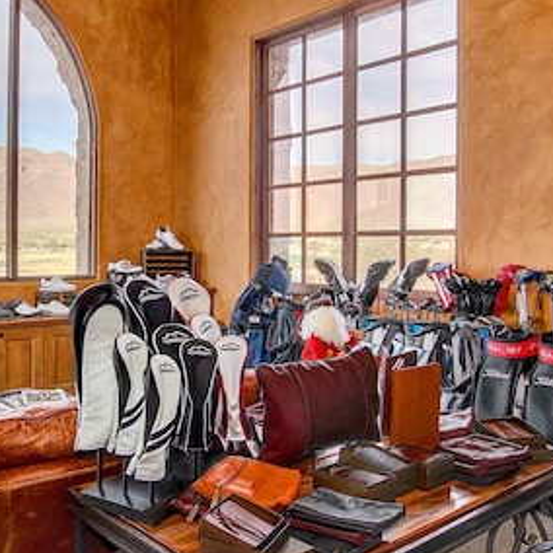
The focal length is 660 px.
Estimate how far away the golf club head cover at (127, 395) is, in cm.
168.1
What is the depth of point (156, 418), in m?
1.671
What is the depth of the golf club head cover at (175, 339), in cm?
170.9
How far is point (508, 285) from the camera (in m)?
3.756
